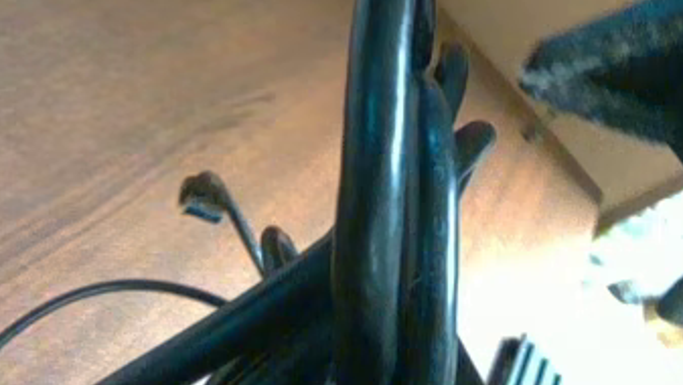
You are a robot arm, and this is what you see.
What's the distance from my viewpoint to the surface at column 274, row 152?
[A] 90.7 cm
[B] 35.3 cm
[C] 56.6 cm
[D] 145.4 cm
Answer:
C
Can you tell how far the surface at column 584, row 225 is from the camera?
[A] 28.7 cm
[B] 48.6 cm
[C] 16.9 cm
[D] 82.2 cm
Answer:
D
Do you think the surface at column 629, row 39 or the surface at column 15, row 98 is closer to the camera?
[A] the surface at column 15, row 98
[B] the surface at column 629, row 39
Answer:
B
